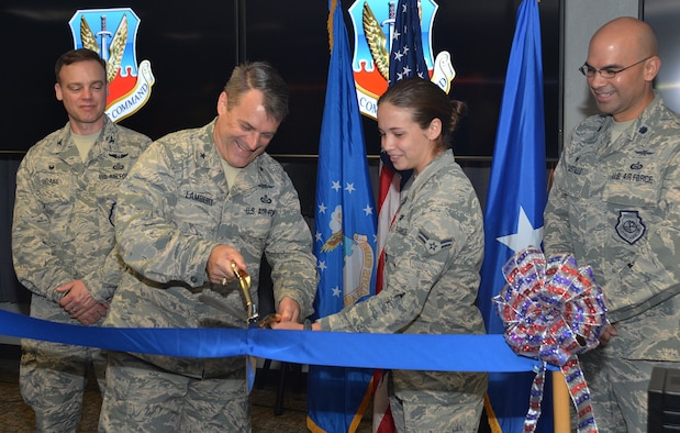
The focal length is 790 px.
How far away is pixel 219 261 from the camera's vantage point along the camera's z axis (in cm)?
216

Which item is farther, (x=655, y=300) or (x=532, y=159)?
(x=532, y=159)

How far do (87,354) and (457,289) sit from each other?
1.76 metres

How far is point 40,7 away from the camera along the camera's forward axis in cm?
477

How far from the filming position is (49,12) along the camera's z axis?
475 centimetres

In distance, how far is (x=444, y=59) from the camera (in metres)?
3.94

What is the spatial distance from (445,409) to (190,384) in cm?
84

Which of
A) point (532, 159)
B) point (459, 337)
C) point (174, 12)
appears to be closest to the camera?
point (459, 337)

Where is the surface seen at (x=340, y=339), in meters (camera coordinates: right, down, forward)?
(0.00, 0.31, 2.01)

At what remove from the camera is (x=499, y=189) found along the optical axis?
129 inches

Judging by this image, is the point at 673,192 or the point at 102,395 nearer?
the point at 673,192

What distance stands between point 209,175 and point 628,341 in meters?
1.42

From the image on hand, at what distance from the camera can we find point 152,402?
96.4 inches

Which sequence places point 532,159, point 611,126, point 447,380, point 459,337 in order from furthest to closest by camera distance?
point 532,159 > point 611,126 > point 447,380 > point 459,337

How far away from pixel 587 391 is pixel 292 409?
2.92 m

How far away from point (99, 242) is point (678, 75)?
2588mm

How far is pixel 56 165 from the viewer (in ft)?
11.0

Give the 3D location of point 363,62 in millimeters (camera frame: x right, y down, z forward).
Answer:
(119, -795, 4094)

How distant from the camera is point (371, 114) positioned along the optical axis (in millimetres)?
4121

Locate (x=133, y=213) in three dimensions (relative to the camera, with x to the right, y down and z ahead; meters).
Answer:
(-0.61, -0.01, 2.34)

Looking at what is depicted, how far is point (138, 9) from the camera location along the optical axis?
4590 millimetres

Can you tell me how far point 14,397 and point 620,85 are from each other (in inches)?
152
